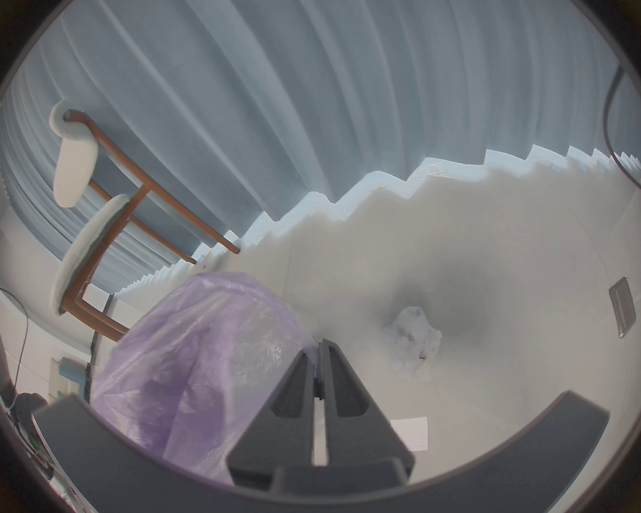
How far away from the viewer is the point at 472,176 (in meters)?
0.395

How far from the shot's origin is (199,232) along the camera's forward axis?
2.174 feet

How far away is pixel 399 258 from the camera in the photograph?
0.372m

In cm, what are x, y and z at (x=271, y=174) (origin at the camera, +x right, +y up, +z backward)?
(-14.2, 23.7, -48.4)

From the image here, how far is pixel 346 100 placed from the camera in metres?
0.351

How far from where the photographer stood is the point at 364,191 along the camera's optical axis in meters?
0.545

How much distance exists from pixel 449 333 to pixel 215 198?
0.710 metres

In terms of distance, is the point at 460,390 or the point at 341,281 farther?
the point at 341,281

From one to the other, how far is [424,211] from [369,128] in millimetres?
258

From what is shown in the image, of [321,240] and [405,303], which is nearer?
[405,303]

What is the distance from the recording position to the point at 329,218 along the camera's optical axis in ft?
1.791

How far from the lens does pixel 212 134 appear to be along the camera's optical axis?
33.9 cm

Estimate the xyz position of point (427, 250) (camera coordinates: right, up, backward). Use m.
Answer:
(0.230, 0.012, -0.350)

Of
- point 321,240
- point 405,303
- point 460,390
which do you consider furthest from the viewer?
point 321,240

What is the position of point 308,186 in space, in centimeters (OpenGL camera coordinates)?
(-4.0, 23.0, -56.7)

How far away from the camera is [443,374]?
220 millimetres

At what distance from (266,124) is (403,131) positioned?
346mm

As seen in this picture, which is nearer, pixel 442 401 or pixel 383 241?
pixel 442 401

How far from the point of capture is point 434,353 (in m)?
0.203

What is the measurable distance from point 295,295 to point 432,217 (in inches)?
15.28

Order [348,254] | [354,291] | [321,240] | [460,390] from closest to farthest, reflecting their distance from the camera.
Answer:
[460,390], [354,291], [348,254], [321,240]

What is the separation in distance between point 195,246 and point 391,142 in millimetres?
915

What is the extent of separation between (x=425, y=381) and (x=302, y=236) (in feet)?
1.554
